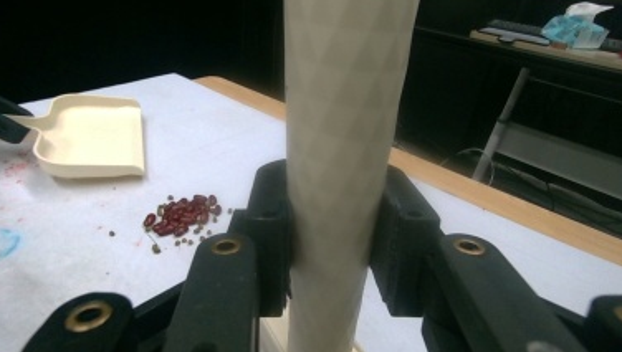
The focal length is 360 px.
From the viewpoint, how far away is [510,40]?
3.493ft

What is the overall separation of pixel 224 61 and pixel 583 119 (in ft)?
4.60

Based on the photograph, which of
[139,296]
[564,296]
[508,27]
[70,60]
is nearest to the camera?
[139,296]

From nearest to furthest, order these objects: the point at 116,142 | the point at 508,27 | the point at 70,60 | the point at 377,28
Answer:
the point at 377,28, the point at 116,142, the point at 70,60, the point at 508,27

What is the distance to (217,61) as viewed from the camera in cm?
143.6

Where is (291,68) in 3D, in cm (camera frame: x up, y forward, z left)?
(2.1, 7.1, 0.4)

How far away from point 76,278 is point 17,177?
17.6 cm

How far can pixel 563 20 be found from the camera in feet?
3.69

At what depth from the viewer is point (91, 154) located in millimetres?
412

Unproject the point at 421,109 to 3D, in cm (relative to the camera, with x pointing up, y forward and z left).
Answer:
(33.8, 186.4, -56.1)

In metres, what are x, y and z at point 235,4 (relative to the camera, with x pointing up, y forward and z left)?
(0.686, 1.423, 0.301)

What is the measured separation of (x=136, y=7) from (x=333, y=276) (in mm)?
1243

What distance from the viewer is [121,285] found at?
0.882ft

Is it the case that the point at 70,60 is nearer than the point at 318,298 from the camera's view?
No

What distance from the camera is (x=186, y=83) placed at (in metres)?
0.65

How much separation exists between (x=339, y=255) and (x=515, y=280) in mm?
38

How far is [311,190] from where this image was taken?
0.08 meters

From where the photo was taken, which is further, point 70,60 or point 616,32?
point 616,32

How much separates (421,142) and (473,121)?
0.32 meters

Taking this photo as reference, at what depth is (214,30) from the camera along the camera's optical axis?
1.37 m

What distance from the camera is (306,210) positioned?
0.08 m

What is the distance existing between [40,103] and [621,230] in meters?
1.99

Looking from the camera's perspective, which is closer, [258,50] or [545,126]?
[545,126]
